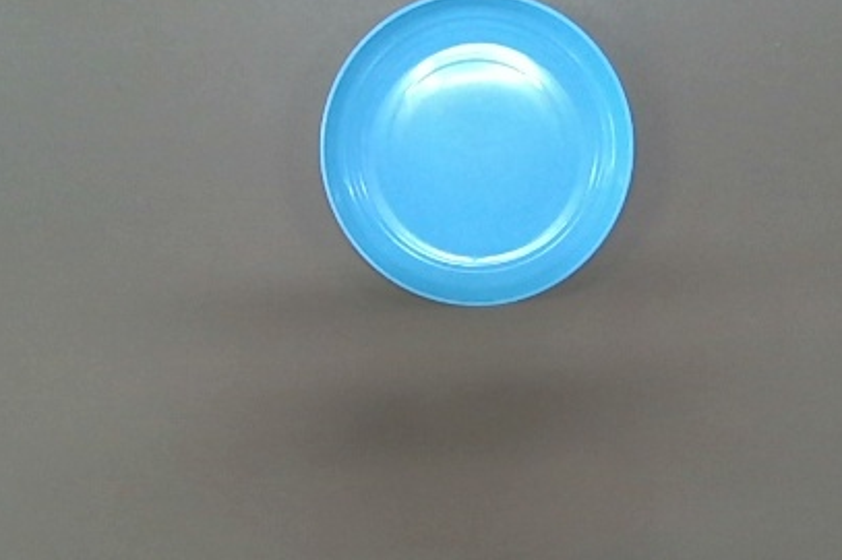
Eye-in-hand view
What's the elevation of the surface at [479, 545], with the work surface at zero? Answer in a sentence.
It's 0.0 centimetres up.

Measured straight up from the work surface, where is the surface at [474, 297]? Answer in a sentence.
Its height is 2.0 centimetres.

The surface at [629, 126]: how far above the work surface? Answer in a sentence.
It's 2.6 centimetres up.

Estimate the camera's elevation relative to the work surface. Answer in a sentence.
It's 53.5 centimetres up.

